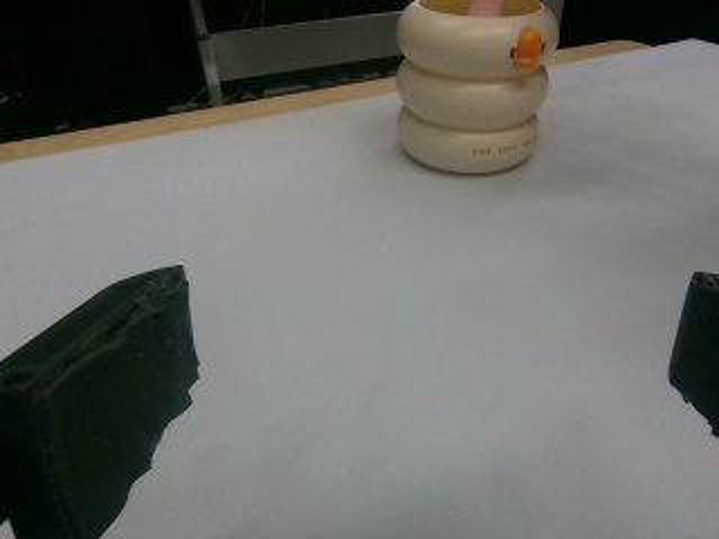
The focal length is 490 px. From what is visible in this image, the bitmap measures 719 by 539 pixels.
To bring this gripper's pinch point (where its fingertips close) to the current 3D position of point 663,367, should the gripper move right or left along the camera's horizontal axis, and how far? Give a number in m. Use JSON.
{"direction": "right", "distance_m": 0.114}

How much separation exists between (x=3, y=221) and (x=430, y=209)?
261mm

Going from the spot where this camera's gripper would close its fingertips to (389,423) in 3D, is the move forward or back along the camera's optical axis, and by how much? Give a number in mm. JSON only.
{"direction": "forward", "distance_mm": 74}

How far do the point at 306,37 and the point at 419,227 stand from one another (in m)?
1.609

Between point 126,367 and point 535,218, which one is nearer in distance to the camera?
point 126,367

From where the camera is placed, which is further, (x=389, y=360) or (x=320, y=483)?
(x=389, y=360)

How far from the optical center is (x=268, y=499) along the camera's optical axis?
166 millimetres

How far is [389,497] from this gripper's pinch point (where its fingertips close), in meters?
0.087

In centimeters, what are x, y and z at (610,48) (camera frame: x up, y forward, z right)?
(28.7, 61.0, 32.4)

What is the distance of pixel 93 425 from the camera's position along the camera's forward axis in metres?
0.064

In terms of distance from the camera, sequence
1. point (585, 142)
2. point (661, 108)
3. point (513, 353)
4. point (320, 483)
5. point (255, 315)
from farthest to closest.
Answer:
1. point (661, 108)
2. point (585, 142)
3. point (255, 315)
4. point (513, 353)
5. point (320, 483)

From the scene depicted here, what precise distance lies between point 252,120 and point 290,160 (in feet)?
0.298

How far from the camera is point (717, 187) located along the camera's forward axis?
311 mm

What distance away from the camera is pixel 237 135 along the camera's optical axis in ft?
1.305

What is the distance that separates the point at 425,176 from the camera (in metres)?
0.334

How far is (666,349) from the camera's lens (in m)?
0.207

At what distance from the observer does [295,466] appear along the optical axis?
0.575 feet

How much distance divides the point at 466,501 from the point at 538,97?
0.251 m

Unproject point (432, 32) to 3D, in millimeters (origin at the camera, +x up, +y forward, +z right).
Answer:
(141, 287, 44)

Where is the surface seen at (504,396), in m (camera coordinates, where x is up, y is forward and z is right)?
(-0.051, 0.193, 0.058)

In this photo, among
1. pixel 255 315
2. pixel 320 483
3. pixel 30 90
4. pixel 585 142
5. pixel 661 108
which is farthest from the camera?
pixel 30 90

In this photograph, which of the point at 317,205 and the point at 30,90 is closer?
the point at 317,205

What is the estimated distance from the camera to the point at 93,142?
1.450ft

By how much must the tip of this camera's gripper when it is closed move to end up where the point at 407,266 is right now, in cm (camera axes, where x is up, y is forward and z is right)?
(0.9, 14.7, 1.0)

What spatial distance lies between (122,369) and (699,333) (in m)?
0.092

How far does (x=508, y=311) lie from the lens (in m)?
0.231

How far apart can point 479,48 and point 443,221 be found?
0.102 meters
